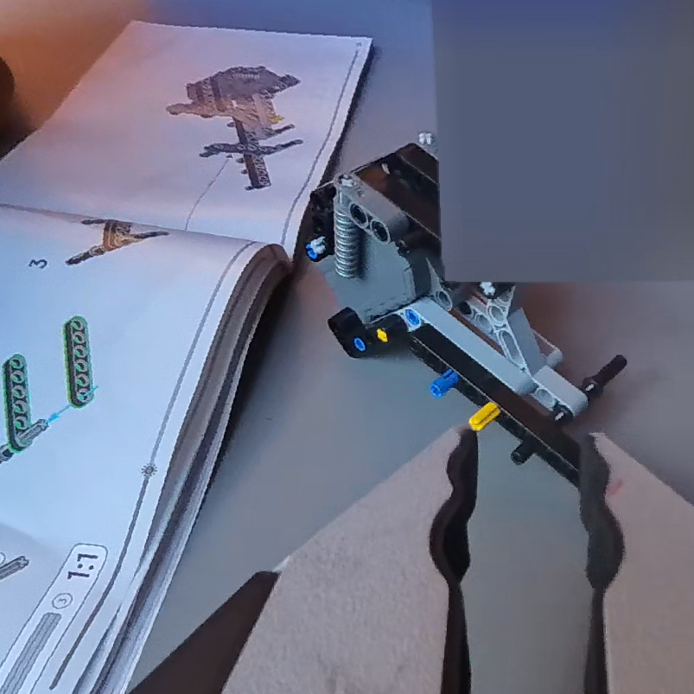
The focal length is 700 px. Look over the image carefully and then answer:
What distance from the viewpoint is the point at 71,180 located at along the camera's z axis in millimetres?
338

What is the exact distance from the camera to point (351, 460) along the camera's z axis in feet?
0.73

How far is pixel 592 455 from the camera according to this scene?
0.381 feet

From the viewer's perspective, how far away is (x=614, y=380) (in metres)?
0.23
